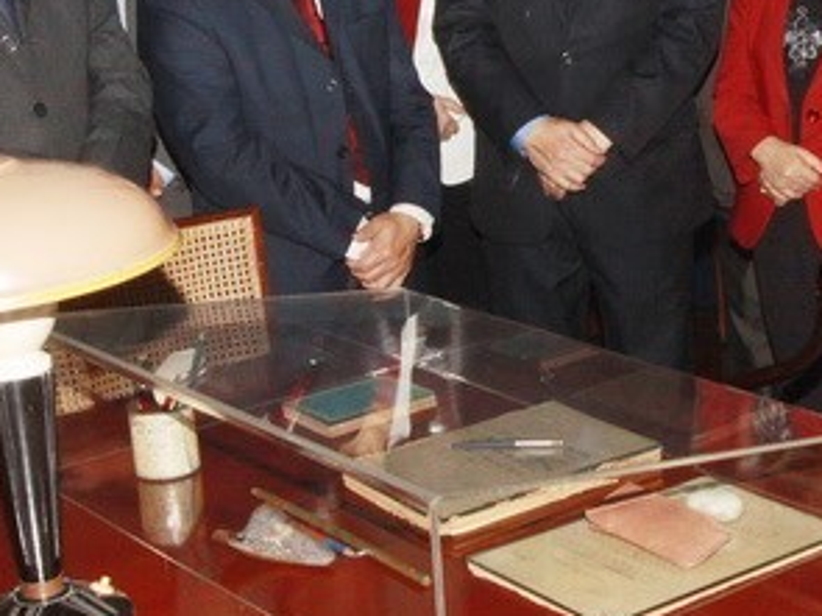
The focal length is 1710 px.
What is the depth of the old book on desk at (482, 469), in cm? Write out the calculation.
Endpoints: (343, 483), (660, 447)
Physical size ≈ 32.1 cm
Size in pixels = sqrt((660 - 343)^2 + (483 - 447)^2) = 319 px
Depth = focal length * physical size / size in pixels = 1710 * 32.1 / 319 = 172.1 cm
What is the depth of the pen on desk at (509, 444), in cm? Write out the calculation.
Endpoints: (454, 443), (564, 446)
Physical size ≈ 11.3 cm
Size in pixels = sqrt((564 - 454)^2 + (446 - 443)^2) = 110 px
Depth = focal length * physical size / size in pixels = 1710 * 11.3 / 110 = 175.7 cm
